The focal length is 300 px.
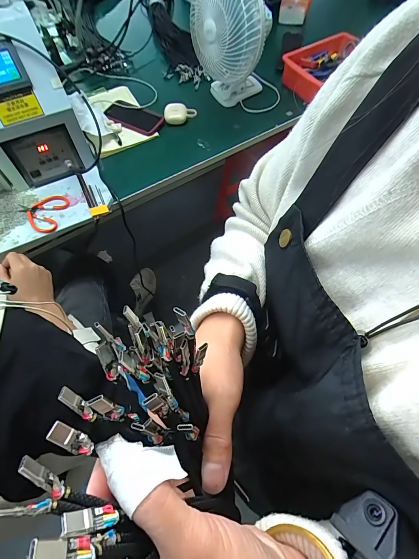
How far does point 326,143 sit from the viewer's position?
0.689 ft

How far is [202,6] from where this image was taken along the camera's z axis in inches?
24.85

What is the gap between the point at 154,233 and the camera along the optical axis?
1520mm

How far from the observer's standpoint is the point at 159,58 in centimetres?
94.7

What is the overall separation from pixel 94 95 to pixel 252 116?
45.1cm

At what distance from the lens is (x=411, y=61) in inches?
6.87

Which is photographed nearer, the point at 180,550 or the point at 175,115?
the point at 180,550

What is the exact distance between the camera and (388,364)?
0.165m

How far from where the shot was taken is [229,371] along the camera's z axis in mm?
207

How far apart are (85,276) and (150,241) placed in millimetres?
374

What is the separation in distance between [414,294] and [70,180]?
74.4 centimetres

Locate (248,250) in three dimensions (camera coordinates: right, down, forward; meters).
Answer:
(0.040, -0.029, 0.309)

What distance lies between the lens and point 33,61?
1.884 feet

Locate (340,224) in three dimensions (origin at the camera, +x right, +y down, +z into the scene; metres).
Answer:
(0.085, -0.036, 0.197)

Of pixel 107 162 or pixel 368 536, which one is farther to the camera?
pixel 107 162

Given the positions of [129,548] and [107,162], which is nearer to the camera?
[129,548]

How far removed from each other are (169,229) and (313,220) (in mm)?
1359

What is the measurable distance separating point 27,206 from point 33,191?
44mm

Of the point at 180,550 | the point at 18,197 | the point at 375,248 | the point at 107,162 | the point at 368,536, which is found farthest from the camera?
the point at 107,162

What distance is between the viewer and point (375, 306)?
0.610ft

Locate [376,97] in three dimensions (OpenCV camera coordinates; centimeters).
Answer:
(10.4, -11.3, 18.7)

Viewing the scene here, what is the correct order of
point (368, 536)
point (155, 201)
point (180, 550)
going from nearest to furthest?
point (180, 550) < point (368, 536) < point (155, 201)

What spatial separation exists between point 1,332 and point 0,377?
0.144ft
